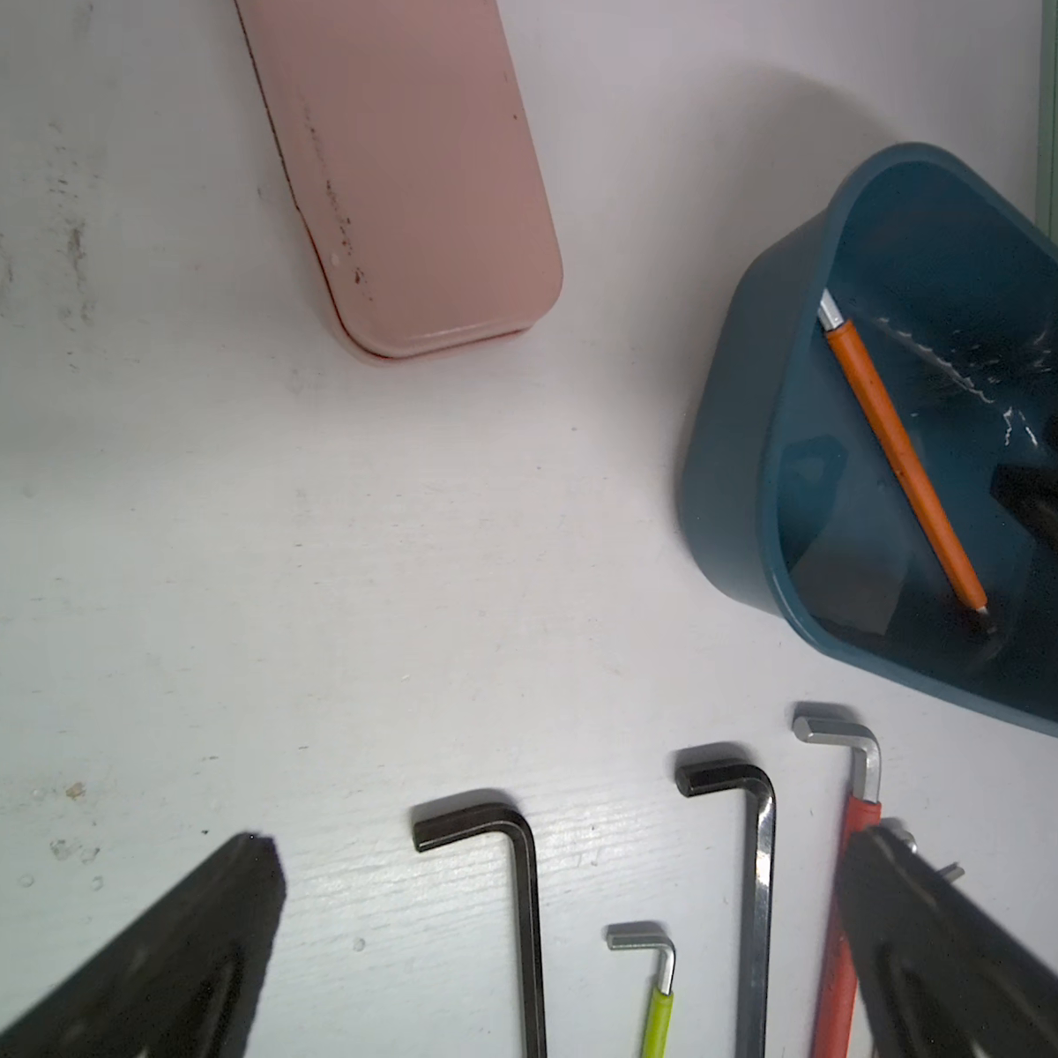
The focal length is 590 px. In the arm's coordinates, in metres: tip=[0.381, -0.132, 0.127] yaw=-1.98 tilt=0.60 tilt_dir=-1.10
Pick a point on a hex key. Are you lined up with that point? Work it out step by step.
Hex key: pixel (488, 817)
Spot straight below the gripper: (427, 673)
Gap right in the picture ≈ 0.020 m
Gap up in the picture ≈ -0.048 m
Picture right, in the arm's axes = (cos(yaw), sin(yaw)) = (cos(-1.98), sin(-1.98)) = (-0.398, -0.917)
Picture up, in the arm's axes = (-sin(yaw), cos(yaw)) = (0.917, -0.398)
Move = gap right × picture right + gap up × picture up = 0.020 × (-0.398, -0.917) + (-0.048) × (0.917, -0.398) = (-0.052, 0.001) m
Target = tip + move = (0.381, -0.132) + (-0.052, 0.001) = (0.329, -0.131) m
Length of the move = √((-0.052)² + 0.001²) = 0.052 m
Lined up (within 0.02 m)? 0.052 ≥ 0.02, so no
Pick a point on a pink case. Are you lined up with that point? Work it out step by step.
Pink case: pixel (389, 78)
Spot straight below the gripper: (427, 673)
Gap right in the picture ≈ -0.016 m
Gap up in the picture ≈ 0.164 m
Picture right, in the arm's axes = (cos(yaw), sin(yaw)) = (cos(-1.98), sin(-1.98)) = (-0.398, -0.917)
Picture up, in the arm's axes = (-sin(yaw), cos(yaw)) = (0.917, -0.398)
Move = gap right × picture right + gap up × picture up = -0.016 × (-0.398, -0.917) + 0.164 × (0.917, -0.398) = (0.157, -0.051) m
Target = tip + move = (0.381, -0.132) + (0.157, -0.051) = (0.538, -0.183) m
Length of the move = √(0.157² + (-0.051)²) = 0.165 m
Lined up (within 0.02 m)? 0.165 ≥ 0.02, so no
